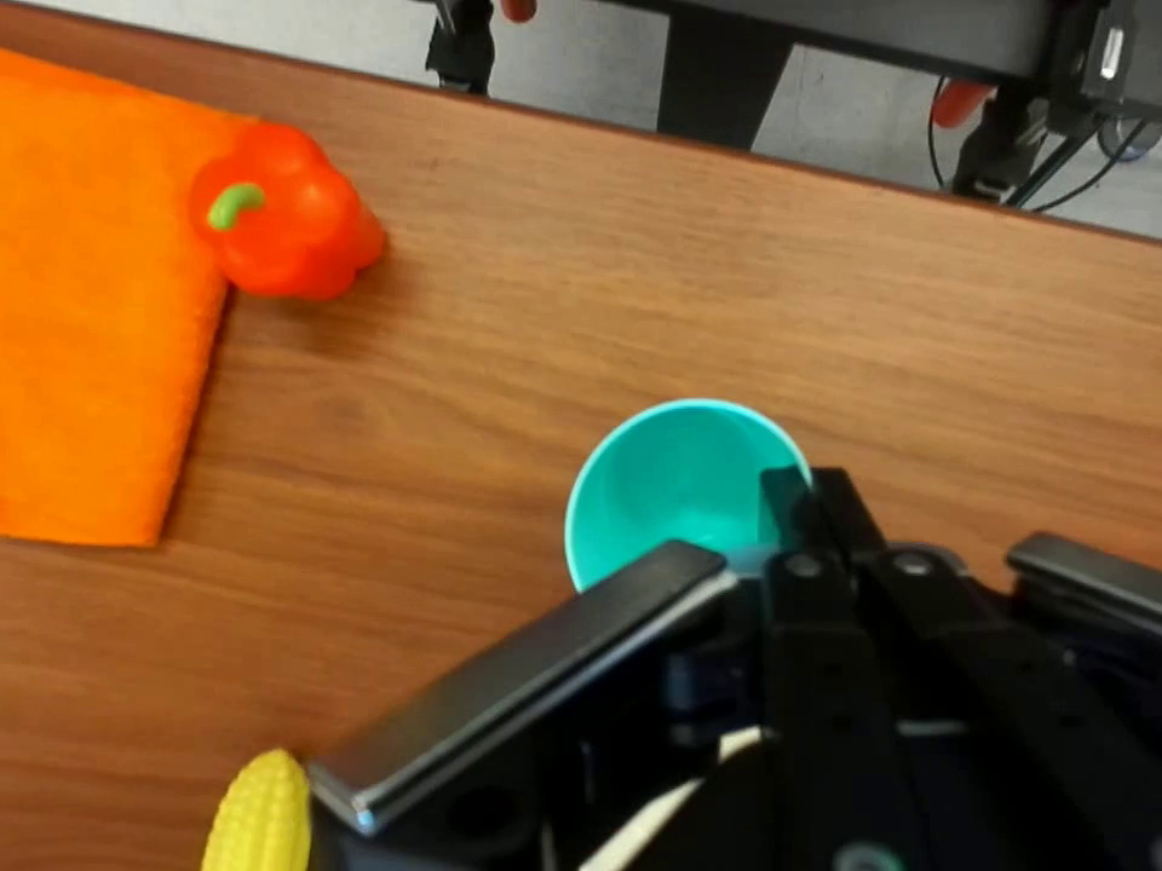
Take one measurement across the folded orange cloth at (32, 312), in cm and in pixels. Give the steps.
Actual span ~ 16.3 cm
Edge pixels: (2, 532), (66, 70)
Span in the image = sqrt((66 - 2)**2 + (532 - 70)**2) = 466 px
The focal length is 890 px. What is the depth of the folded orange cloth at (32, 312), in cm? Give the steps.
Depth = focal length * actual span / span in the image = 890 * 16.3 / 466 = 31.1 cm
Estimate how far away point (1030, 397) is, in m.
0.331
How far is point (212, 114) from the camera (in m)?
0.313
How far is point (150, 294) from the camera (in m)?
0.307
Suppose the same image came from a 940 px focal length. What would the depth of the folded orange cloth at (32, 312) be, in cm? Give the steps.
Depth = focal length * actual span / span in the image = 940 * 16.3 / 466 = 32.9 cm
